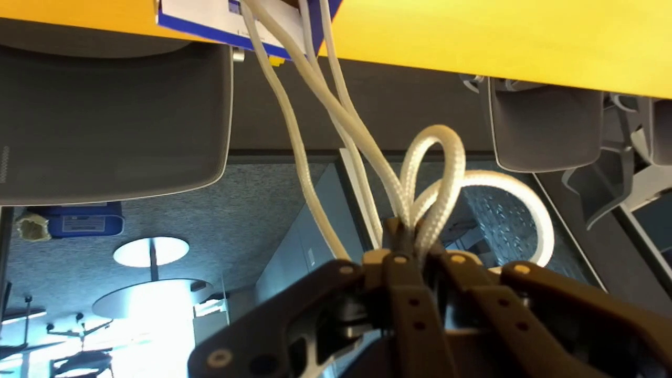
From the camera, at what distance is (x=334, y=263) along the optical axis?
0.12 metres

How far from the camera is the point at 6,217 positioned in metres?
1.88

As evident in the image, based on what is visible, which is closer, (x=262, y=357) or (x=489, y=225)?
(x=262, y=357)

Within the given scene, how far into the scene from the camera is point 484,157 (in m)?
3.17

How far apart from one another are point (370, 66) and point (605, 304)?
202.8 centimetres

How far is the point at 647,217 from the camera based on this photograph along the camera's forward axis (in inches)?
145.59

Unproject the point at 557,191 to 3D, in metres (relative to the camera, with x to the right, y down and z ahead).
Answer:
(1.620, 0.001, 2.844)

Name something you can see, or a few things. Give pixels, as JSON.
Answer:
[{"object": "box", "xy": [209, 15]}]

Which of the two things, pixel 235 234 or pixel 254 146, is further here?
pixel 235 234

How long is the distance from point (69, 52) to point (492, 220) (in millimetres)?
2957

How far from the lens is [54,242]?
104.86 inches

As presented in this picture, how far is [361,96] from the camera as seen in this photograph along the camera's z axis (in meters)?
2.20

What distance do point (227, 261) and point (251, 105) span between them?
2.07 m

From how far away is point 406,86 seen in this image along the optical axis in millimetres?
2217

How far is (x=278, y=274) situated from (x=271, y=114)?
2009 millimetres

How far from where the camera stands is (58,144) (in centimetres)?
60.9

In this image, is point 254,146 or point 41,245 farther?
point 41,245

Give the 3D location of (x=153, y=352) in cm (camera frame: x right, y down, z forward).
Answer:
(-203.8, 178.3, 425.5)
